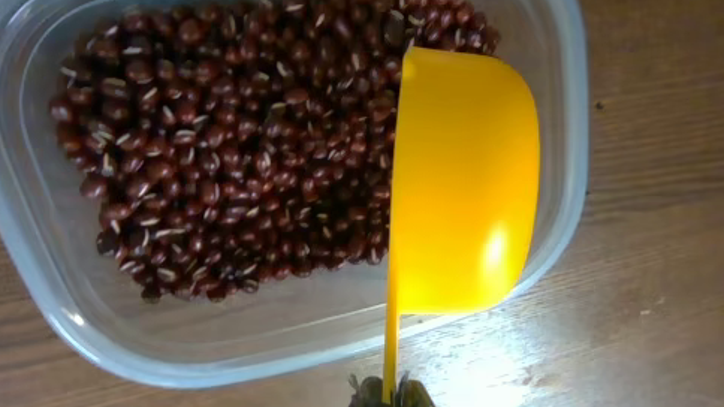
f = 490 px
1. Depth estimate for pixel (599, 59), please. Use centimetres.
The z-distance from the camera to pixel (599, 59) is 22.2 cm.
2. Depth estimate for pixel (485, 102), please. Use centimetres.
The z-distance from the camera to pixel (485, 102) is 9.8 cm.
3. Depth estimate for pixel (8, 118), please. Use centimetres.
The z-distance from the camera to pixel (8, 118) is 11.9 cm.
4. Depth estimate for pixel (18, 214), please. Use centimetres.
The z-distance from the camera to pixel (18, 214) is 12.1 cm.
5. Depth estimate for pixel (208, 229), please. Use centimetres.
The z-distance from the camera to pixel (208, 229) is 16.7 cm.
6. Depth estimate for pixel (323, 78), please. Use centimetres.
The z-distance from the camera to pixel (323, 78) is 16.0 cm.
